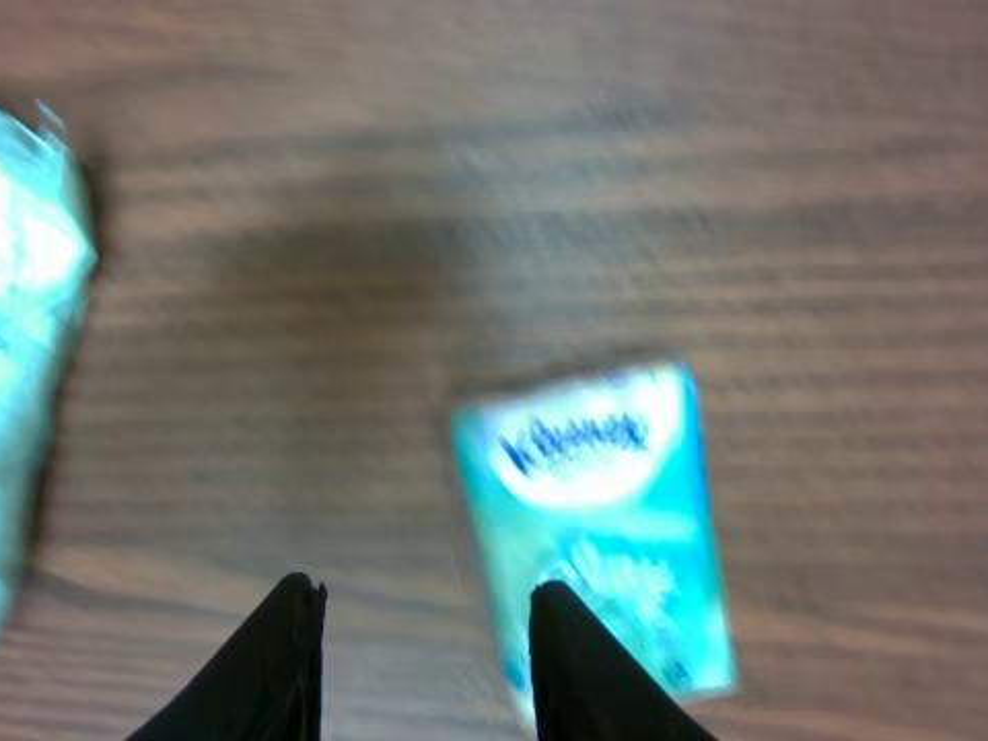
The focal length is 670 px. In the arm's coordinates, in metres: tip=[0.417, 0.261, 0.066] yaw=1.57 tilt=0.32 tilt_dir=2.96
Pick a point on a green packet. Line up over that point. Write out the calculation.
Green packet: pixel (581, 451)
Where the gripper would land: (428, 477)
Error right in the image: about 0.036 m
Error up in the image: about 0.008 m
Image right, in the arm's axes = (cos(yaw), sin(yaw)) = (cos(1.57), sin(1.57)) = (0.001, 1.000)
Image up, in the arm's axes = (-sin(yaw), cos(yaw)) = (-1.000, 0.001)
Move = error right * image right + error up * image up = 0.036 * (0.001, 1.000) + 0.008 * (-1.000, 0.001) = (-0.008, 0.036) m
New position = tip + move = (0.417, 0.261) + (-0.008, 0.036) = (0.409, 0.297) m
Length of the move = sqrt((-0.008)^2 + 0.036^2) = 0.037 m
Lined up to begin with (within 0.02 m)? 0.037 >= 0.02, so no
